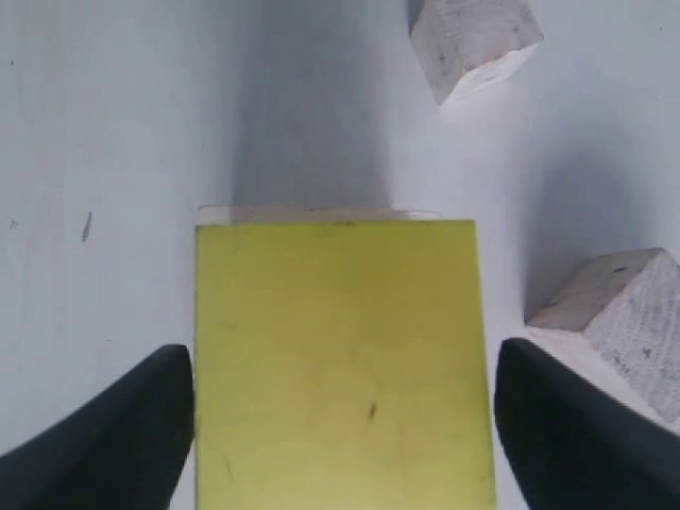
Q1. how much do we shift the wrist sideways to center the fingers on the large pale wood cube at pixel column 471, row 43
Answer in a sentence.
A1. In the left-right direction, the large pale wood cube at pixel column 471, row 43 is displaced from the claw by 5.8 centimeters to the right.

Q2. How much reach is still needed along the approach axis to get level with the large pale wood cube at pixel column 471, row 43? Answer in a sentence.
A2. Projected onto the approach axis, the distance from the fingertips to the large pale wood cube at pixel column 471, row 43 comes to 14.2 centimeters.

